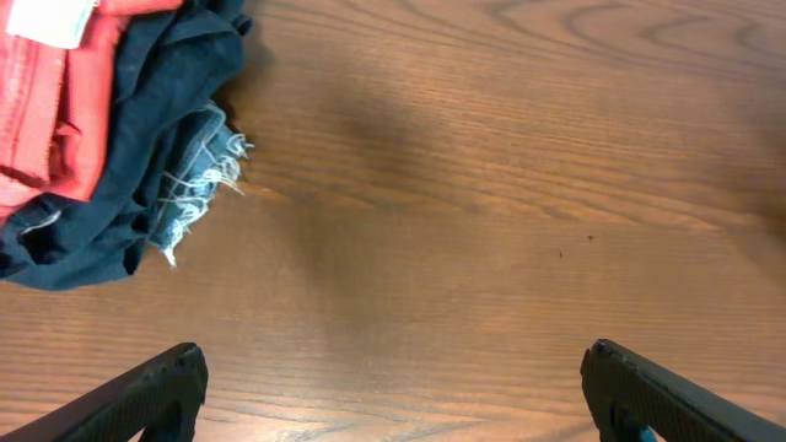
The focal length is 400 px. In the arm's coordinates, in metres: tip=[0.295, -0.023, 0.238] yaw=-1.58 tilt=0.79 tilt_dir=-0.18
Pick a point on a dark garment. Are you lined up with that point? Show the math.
Dark garment: at (146, 146)
Going straight down, the gripper lands at: (344, 354)
Error right in the picture ≈ -0.137 m
Error up in the picture ≈ 0.127 m
Picture right, in the arm's axes = (cos(yaw), sin(yaw)) = (cos(-1.58), sin(-1.58)) = (-0.009, -1.000)
Picture up, in the arm's axes = (-sin(yaw), cos(yaw)) = (1.000, -0.009)
Move = error right × picture right + error up × picture up = -0.137 × (-0.009, -1.000) + 0.127 × (1.000, -0.009) = (0.128, 0.136) m
Target = tip + move = (0.295, -0.023) + (0.128, 0.136) = (0.423, 0.113) m
Distance to move = √(0.128² + 0.136²) = 0.187 m
Lined up (within 0.02 m)? 0.187 ≥ 0.02, so no
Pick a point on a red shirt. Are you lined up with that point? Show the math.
Red shirt: at (50, 100)
Going straight down, the gripper lands at: (344, 354)
Error right in the picture ≈ -0.169 m
Error up in the picture ≈ 0.129 m
Picture right, in the arm's axes = (cos(yaw), sin(yaw)) = (cos(-1.58), sin(-1.58)) = (-0.009, -1.000)
Picture up, in the arm's axes = (-sin(yaw), cos(yaw)) = (1.000, -0.009)
Move = error right × picture right + error up × picture up = -0.169 × (-0.009, -1.000) + 0.129 × (1.000, -0.009) = (0.131, 0.168) m
Target = tip + move = (0.295, -0.023) + (0.131, 0.168) = (0.426, 0.145) m
Distance to move = √(0.131² + 0.168²) = 0.213 m
Lined up (within 0.02 m)? 0.213 ≥ 0.02, so no
